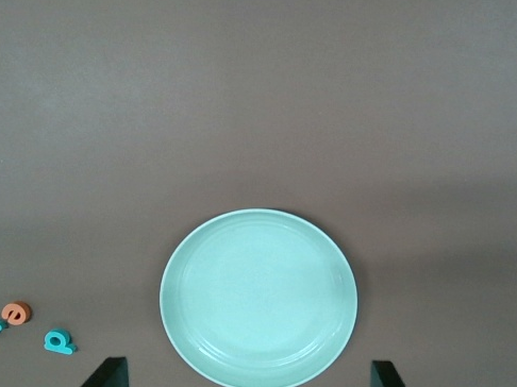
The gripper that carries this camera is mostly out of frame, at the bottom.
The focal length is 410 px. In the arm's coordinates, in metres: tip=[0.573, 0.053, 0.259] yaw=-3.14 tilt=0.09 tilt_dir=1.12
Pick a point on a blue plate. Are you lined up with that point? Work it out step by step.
Blue plate: at (260, 300)
Where the gripper would land: (276, 229)
Offset right in the image: about -0.018 m
Offset up in the image: about -0.077 m
Image right, in the arm's axes = (cos(yaw), sin(yaw)) = (cos(-3.14), sin(-3.14)) = (-1.000, -0.002)
Image up, in the arm's axes = (-sin(yaw), cos(yaw)) = (0.002, -1.000)
Move = offset right * image right + offset up * image up = -0.018 * (-1.000, -0.002) + (-0.077) * (0.002, -1.000) = (0.018, 0.077) m
New position = tip + move = (0.573, 0.053) + (0.018, 0.077) = (0.591, 0.130) m
Distance to move = sqrt(0.018^2 + 0.077^2) = 0.079 m
Lined up (within 0.02 m)? 0.079 >= 0.02, so no
